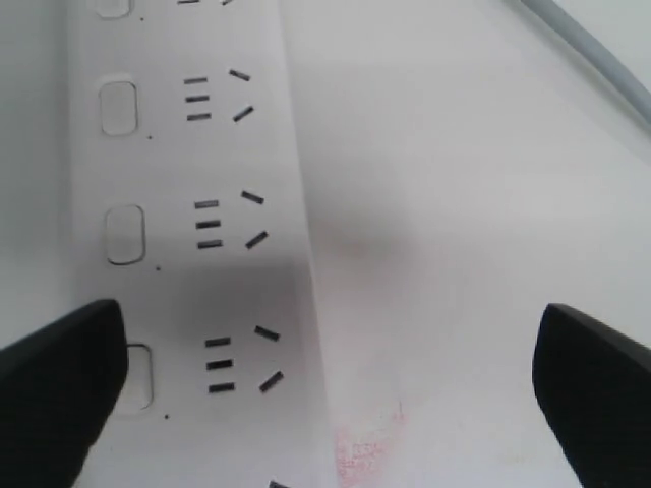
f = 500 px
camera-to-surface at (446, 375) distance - 180 millimeters
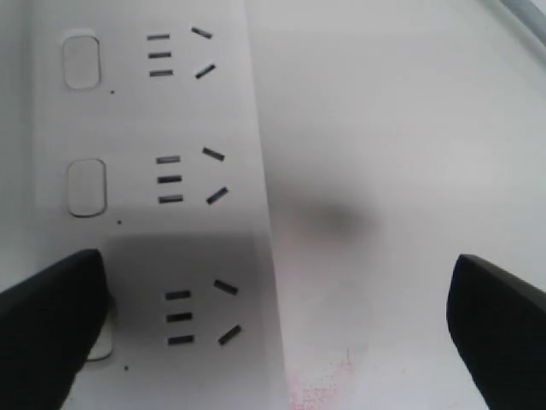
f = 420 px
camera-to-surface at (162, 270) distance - 122 millimeters
